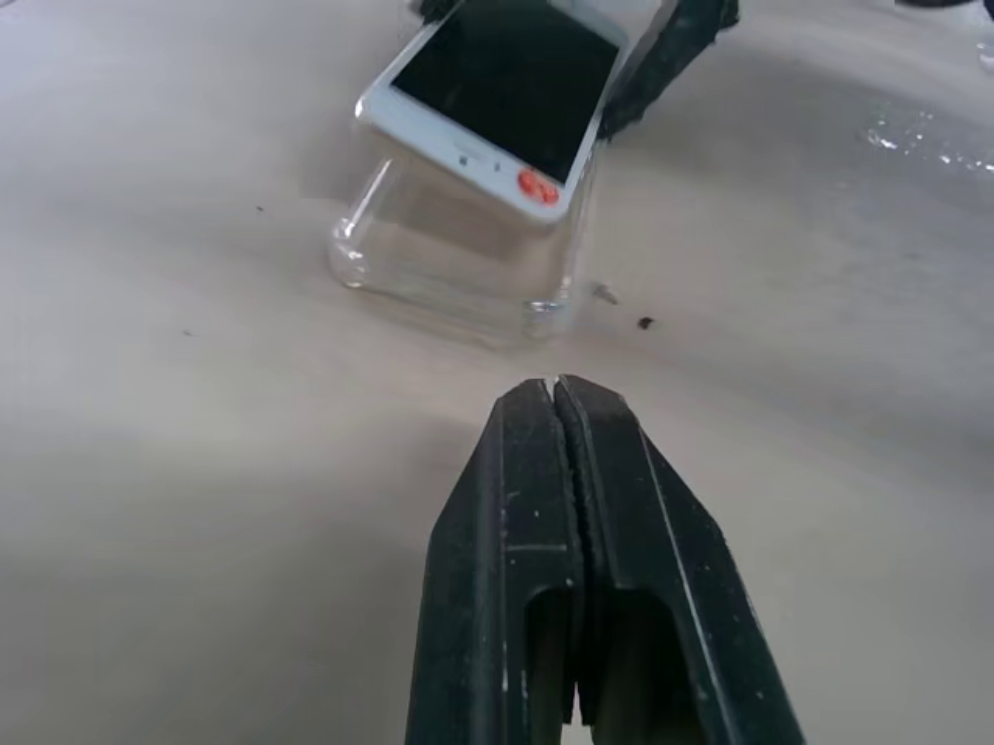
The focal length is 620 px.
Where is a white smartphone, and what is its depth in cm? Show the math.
Location: (519, 123)
Edge pixels: (421, 32), (595, 135)
Size in pixels = sqrt((595 - 421)^2 + (135 - 32)^2) = 202 px
Real size: about 5.3 cm
Distance = focal length * real size / size in pixels = 620 * 5.3 / 202 = 16.3 cm
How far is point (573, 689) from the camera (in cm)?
6.4
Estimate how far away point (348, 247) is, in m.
0.14
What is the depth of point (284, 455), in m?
0.11
